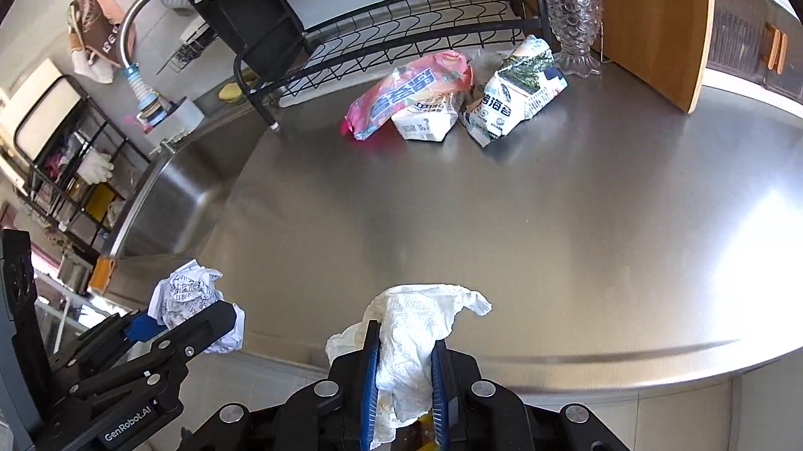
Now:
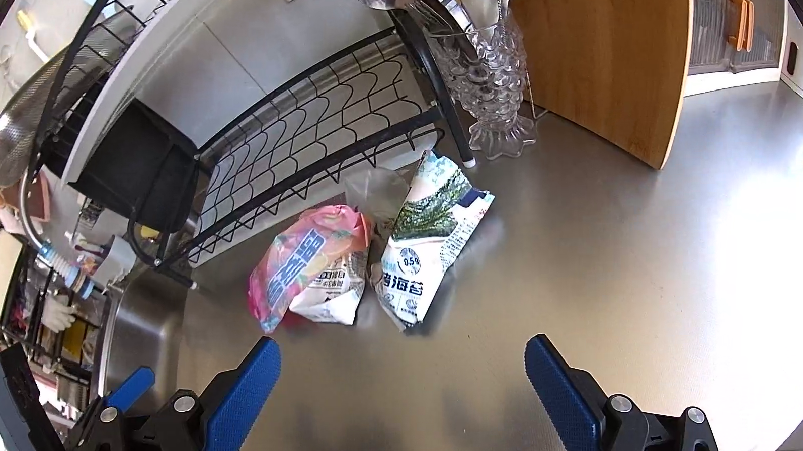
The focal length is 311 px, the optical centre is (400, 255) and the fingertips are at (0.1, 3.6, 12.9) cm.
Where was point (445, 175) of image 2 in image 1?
[540, 48]
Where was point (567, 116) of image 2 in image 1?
[625, 66]
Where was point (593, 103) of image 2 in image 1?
[644, 59]
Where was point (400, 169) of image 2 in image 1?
[501, 54]
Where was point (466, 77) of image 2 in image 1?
[561, 7]
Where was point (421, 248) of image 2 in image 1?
[513, 92]
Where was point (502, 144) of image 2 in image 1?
[575, 65]
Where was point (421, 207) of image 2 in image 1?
[521, 61]
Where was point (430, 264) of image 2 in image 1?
[515, 106]
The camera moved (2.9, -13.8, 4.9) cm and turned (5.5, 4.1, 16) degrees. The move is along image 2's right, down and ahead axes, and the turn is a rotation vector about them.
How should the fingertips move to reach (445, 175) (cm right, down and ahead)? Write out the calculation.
Match in image 1: (540, 48)
Lens distortion: too large to triangulate
Depth by eye: about 18.6 cm
Right of the camera = (x - centre x) * depth / focal length = (445 - 400) * 18.6 / 311 = 2.7 cm
Down from the camera = (y - centre y) * depth / focal length = (175 - 255) * 18.6 / 311 = -4.8 cm
Offset = (right, down, depth) - fingertips = (2.7, -4.8, 18.6) - (0.1, 3.6, 12.9) = (2.6, -8.4, 5.7) cm
If I closed now, would that point be between the fingertips? no
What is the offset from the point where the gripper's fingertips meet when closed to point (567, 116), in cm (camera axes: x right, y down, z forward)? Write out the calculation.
Match in image 1: (625, 66)
Lens distortion: too large to triangulate
Depth by eye: about 24.1 cm
Right of the camera: about 15.8 cm
Down from the camera: about -13.1 cm
Offset = (right, down, depth) - fingertips = (15.8, -13.1, 24.1) - (0.1, 3.6, 12.9) = (15.7, -16.7, 11.2) cm
If I closed now, would that point be between the fingertips? no
